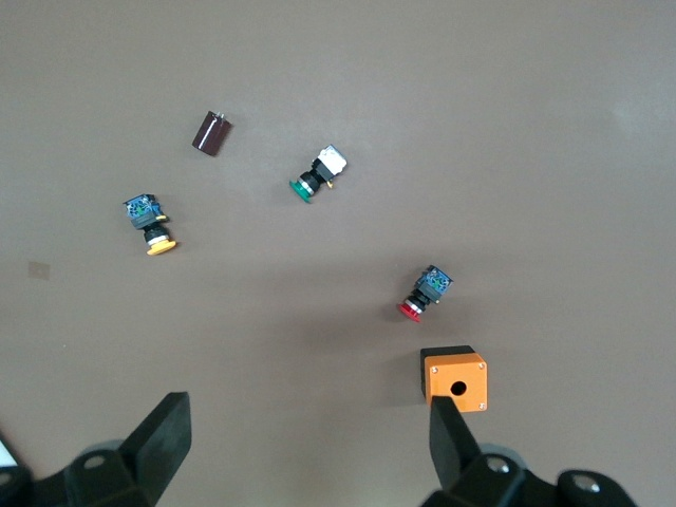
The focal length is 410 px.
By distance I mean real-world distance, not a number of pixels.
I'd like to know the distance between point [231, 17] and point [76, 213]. 34.3 centimeters
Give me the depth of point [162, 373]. 60.6 centimeters
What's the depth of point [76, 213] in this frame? 56.8 centimeters
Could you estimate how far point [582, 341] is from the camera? 60.7 centimeters
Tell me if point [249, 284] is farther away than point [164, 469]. yep
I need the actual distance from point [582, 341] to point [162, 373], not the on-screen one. 63.0 centimeters
